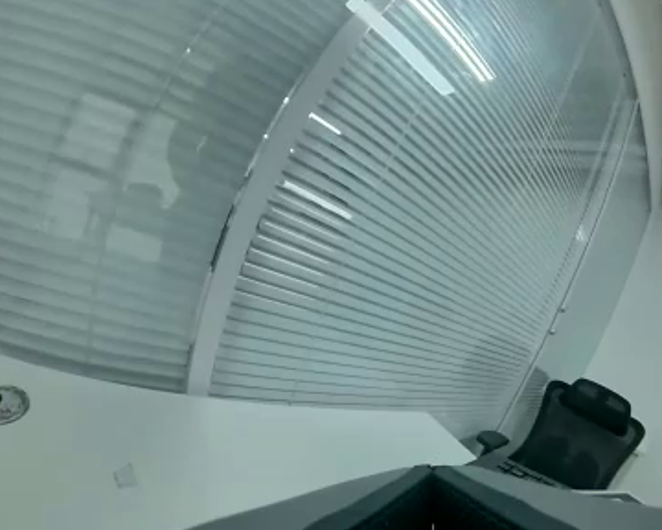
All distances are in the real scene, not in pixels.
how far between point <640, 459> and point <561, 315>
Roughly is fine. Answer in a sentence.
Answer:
The real-world distance between point <640, 459> and point <561, 315> is approximately 1333 mm.
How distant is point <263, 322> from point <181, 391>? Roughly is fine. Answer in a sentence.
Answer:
The Euclidean distance from point <181, 391> to point <263, 322> measures 159 mm.
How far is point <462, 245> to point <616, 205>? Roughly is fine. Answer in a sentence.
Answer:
A straight line from point <462, 245> to point <616, 205> would be 1042 mm long.
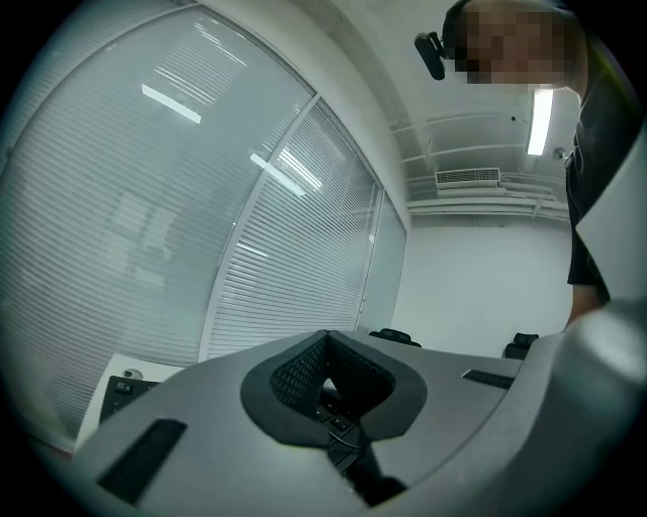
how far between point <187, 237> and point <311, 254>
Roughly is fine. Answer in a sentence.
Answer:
The real-world distance between point <187, 237> and point <311, 254> is approximately 558 mm.
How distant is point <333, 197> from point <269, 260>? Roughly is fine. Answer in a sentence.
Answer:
The Euclidean distance from point <269, 260> to point <333, 197> measures 551 mm.
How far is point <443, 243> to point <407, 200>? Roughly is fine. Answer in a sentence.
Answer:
A straight line from point <443, 243> to point <407, 200> would be 832 mm long.
